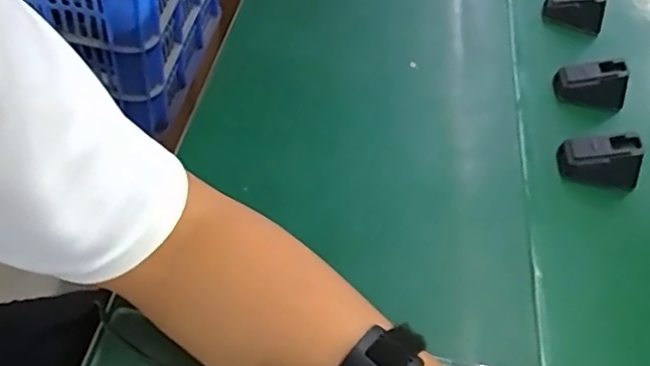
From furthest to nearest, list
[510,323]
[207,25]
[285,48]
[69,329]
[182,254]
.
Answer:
[207,25] > [285,48] > [69,329] > [510,323] > [182,254]

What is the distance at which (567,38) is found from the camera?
70.5cm

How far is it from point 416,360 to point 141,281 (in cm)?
16.6

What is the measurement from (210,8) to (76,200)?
2.992 feet

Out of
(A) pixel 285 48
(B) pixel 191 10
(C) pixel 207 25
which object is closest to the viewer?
(A) pixel 285 48

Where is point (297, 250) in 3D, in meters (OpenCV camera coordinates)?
(-0.017, 0.042, 0.377)

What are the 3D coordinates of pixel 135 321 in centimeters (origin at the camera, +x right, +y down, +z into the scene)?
(-12.7, 9.3, 41.4)

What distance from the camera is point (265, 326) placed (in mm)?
349

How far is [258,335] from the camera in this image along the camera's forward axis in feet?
1.142

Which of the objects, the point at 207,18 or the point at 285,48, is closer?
the point at 285,48

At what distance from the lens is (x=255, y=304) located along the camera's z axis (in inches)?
13.94

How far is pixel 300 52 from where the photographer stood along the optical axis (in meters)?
0.624

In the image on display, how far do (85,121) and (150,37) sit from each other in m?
0.565

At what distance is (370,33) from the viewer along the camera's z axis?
0.667 metres

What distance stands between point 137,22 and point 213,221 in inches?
19.82

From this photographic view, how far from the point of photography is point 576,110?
61.3 cm

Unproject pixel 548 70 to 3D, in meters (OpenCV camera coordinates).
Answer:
(0.240, -0.120, 0.650)

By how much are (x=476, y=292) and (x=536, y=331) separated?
5.2 centimetres

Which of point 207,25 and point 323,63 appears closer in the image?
point 323,63

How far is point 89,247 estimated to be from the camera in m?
0.318

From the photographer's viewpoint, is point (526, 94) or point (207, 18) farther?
point (207, 18)

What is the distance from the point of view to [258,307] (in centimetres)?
35.3

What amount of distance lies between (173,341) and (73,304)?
0.873 ft
